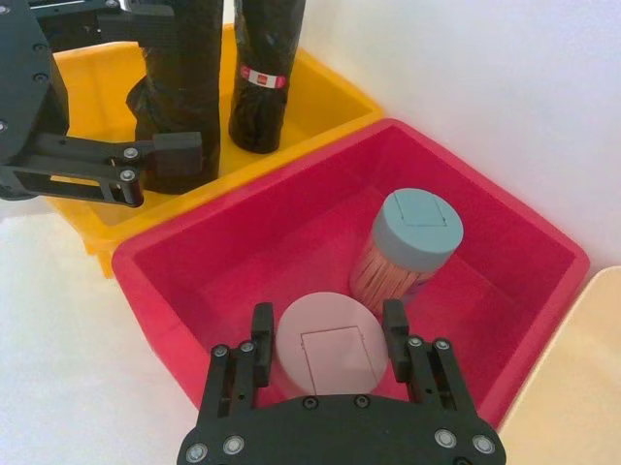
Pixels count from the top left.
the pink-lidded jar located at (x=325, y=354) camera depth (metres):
0.145
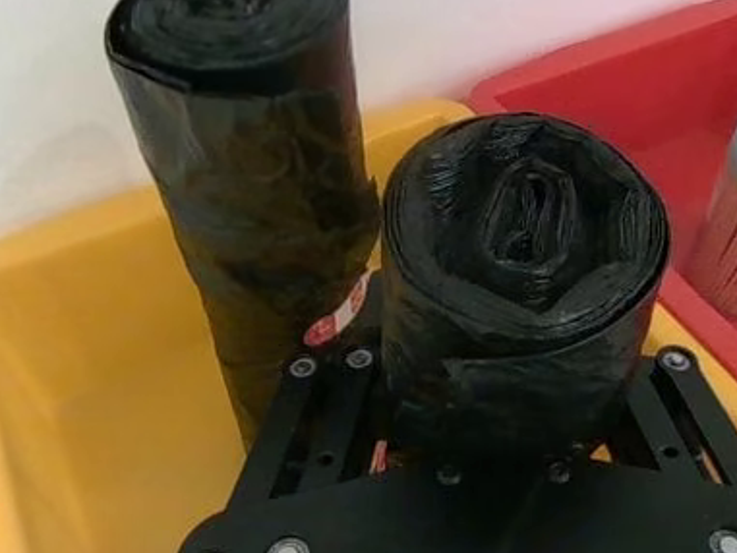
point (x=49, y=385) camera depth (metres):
0.279
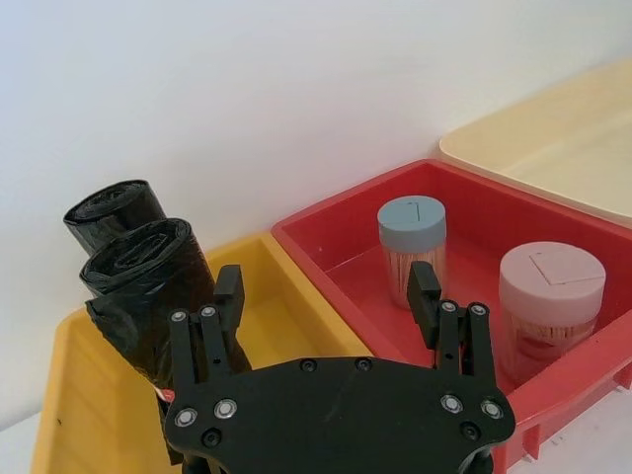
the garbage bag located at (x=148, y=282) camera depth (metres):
0.156
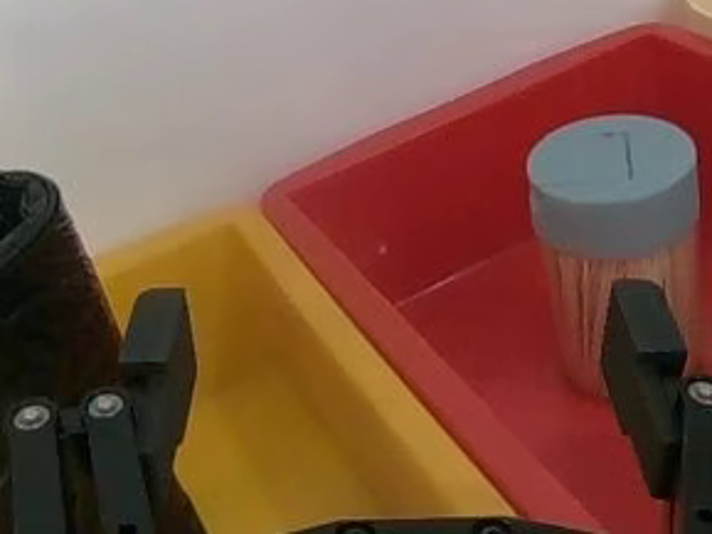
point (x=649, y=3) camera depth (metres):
0.419
